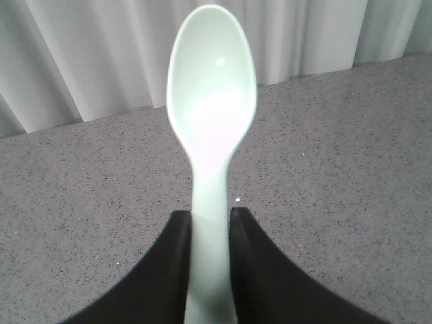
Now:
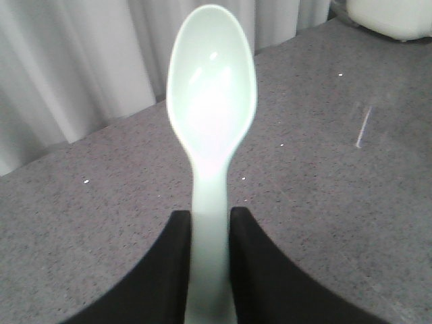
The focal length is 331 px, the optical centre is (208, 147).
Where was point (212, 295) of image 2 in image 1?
moved
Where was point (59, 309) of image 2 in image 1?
[266, 204]
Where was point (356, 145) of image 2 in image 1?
out of view
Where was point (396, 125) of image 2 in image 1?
out of view
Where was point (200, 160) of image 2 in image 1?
moved
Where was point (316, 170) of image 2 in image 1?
out of view
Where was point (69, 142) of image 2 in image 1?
[268, 83]
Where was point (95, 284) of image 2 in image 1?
[298, 195]
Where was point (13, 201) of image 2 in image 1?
hidden
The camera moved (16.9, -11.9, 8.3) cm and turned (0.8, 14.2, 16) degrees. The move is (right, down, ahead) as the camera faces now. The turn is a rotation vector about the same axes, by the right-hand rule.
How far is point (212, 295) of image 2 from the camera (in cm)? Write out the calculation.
In image 1: it moved, so can't triangulate
Depth by eye ≈ 10.5 cm
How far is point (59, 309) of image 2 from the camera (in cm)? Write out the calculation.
In image 1: (266, 204)
Lens distortion: small
Corrected for the turn = (266, 204) rotated by (-0.8, -14.2, -16) degrees = (198, 201)
Shift in x = 198 − 59 = 139 px
Pixels from centre = 198 − 208 = -10 px
Depth = (focal length × move right − pixels from centre × move ahead) / shift = (331 × 16.9 − (-10) × 8.3) / 139 = (5593.9 − (-83)) / 139 = 5676.9 / 139 = 40.8 cm
